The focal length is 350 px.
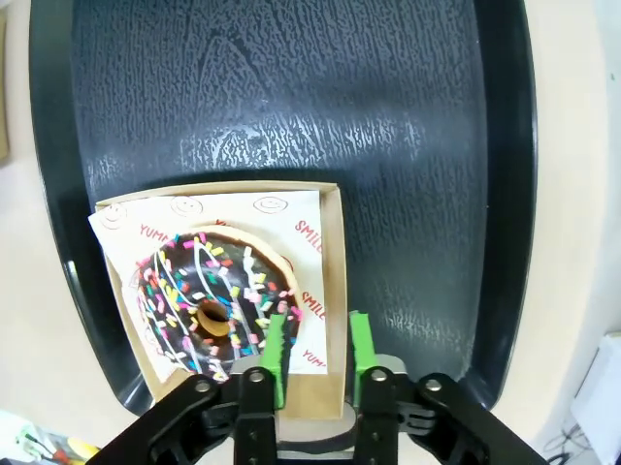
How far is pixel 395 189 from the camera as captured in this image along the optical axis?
18.6cm

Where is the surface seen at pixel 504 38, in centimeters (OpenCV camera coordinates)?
(10.0, -10.6, 14.1)

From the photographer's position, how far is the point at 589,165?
0.568 ft

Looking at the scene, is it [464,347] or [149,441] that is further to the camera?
[464,347]

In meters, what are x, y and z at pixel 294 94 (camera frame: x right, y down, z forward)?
(-0.009, -0.077, 0.173)

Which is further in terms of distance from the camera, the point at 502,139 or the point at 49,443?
the point at 49,443

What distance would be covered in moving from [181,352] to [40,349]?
8.82 inches

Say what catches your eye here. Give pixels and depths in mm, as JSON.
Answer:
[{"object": "filled box", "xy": [332, 281], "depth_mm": 178}]

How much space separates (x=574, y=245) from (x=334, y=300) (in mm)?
169

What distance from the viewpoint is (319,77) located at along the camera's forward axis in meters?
0.169

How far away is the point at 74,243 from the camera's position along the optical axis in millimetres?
198

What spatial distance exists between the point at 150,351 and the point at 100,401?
165 mm

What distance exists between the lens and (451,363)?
8.77 inches

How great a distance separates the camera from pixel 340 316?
0.181 m

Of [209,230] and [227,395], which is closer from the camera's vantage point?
[227,395]

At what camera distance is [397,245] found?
0.197 m

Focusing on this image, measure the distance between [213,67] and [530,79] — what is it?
0.541 ft

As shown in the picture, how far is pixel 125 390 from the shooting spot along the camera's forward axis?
0.233 metres
